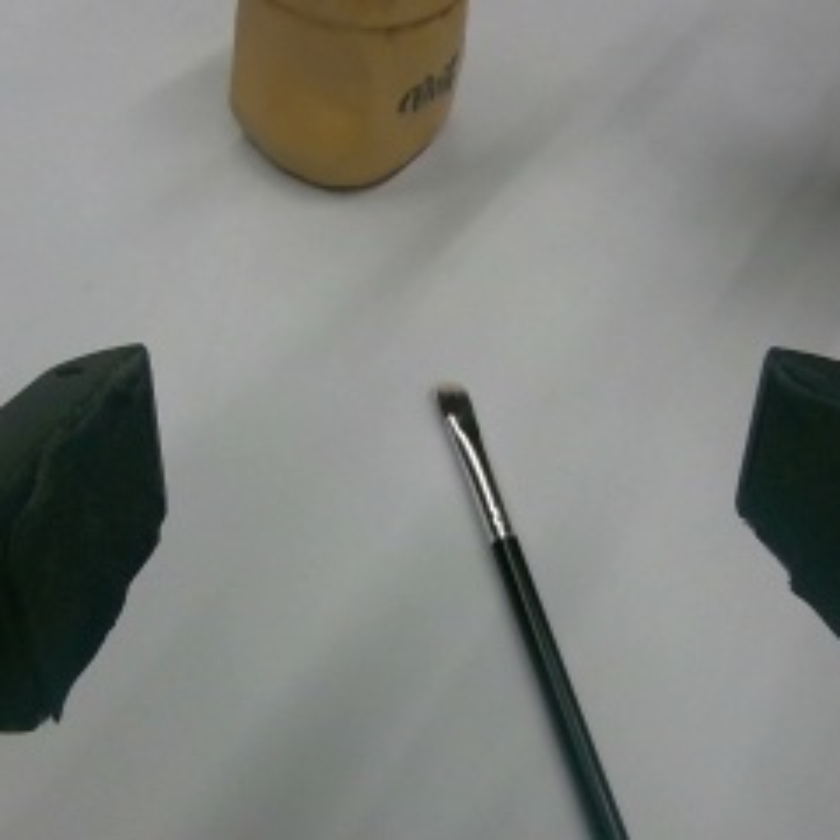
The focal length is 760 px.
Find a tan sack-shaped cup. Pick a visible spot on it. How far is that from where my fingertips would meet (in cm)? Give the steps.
Where the fingertips would meet: pixel (471, 463), depth ~ 11.2 cm
Tan sack-shaped cup: pixel (344, 61), depth ~ 22.9 cm
Ahead = object depth - fingertip depth = 22.9 - 11.2 = 11.7 cm
Right of the fingertips ~ -2.7 cm
Down from the fingertips ~ -11.5 cm
Distance = sqrt(ahead**2 + right**2 + down**2) = sqrt(11.7**2 + (-2.7)**2 + (-11.5)**2) = 16.6 cm
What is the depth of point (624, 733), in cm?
18.2
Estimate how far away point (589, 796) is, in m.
0.172
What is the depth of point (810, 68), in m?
0.351
